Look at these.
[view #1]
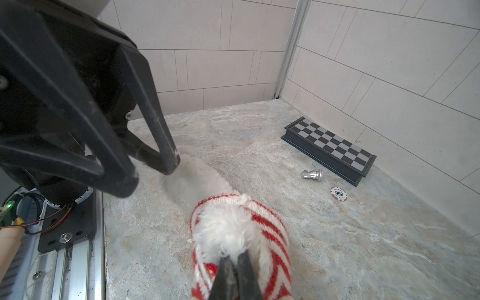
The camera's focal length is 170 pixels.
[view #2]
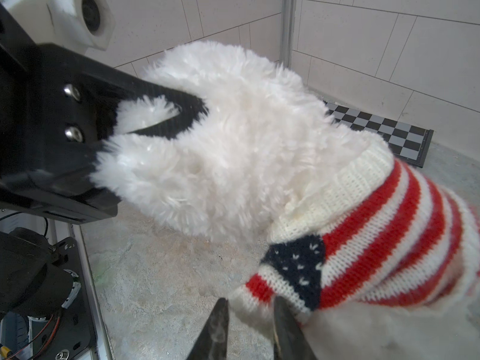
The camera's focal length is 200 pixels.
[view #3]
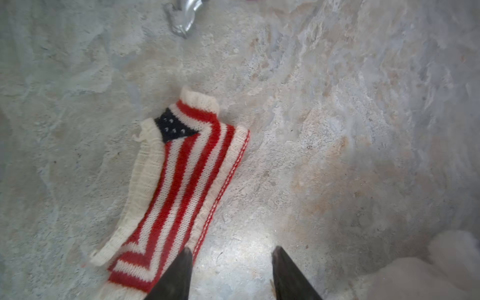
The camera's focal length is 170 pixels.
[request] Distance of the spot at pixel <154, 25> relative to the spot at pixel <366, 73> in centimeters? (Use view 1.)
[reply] The distance of the spot at pixel <366, 73> from the spot at pixel <154, 25> is about 64.6 centimeters.
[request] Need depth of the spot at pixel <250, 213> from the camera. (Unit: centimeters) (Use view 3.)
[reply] The spot at pixel <250, 213> lies at roughly 18.4 centimeters from the camera.
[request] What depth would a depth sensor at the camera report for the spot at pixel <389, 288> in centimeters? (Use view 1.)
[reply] Relative to the camera, the spot at pixel <389, 288> sits at a depth of 29.4 centimeters.
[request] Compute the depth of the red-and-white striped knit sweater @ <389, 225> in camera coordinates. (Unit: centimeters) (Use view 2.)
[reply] The camera sees the red-and-white striped knit sweater @ <389, 225> at a depth of 7.8 centimeters.
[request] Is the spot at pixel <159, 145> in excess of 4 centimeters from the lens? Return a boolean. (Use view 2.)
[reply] true
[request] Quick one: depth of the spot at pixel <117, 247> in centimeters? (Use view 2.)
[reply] The spot at pixel <117, 247> appears at a camera distance of 37.3 centimeters.
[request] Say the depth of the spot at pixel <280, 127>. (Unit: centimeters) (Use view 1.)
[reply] The estimated depth of the spot at pixel <280, 127> from the camera is 61.3 centimeters.
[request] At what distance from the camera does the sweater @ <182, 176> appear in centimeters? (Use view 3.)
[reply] In camera coordinates, the sweater @ <182, 176> has a depth of 15.5 centimeters.
